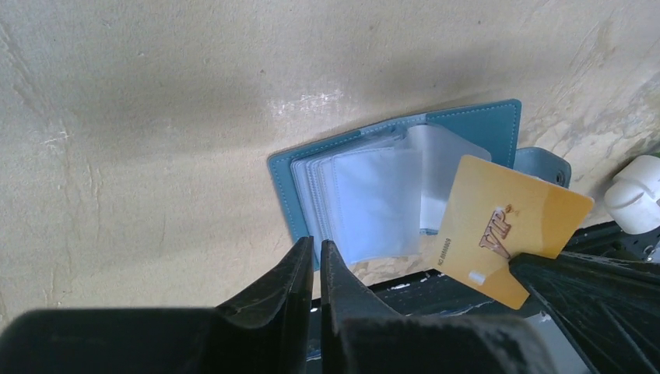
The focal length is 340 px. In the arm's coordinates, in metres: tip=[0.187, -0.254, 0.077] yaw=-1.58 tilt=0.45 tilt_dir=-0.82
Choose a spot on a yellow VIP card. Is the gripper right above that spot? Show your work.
Yellow VIP card: pixel (514, 214)
Spot straight below the gripper: (285, 177)
Offset right in the picture ≈ 0.088 m
Offset up in the picture ≈ 0.010 m (as if seen from straight overhead; perspective puts the point's pixel below the landing spot)
Picture right, in the arm's axes = (cos(yaw), sin(yaw)) = (cos(-1.58), sin(-1.58)) = (-0.009, -1.000)
Picture up, in the arm's axes = (-sin(yaw), cos(yaw)) = (1.000, -0.009)
Move = offset right × picture right + offset up × picture up = 0.088 × (-0.009, -1.000) + 0.010 × (1.000, -0.009) = (0.009, -0.088) m
New position = tip + move = (0.187, -0.254) + (0.009, -0.088) = (0.196, -0.342) m
Length of the move = √(0.009² + (-0.088)²) = 0.088 m
Lined up (within 0.02 m)? 0.088 ≥ 0.02, so no
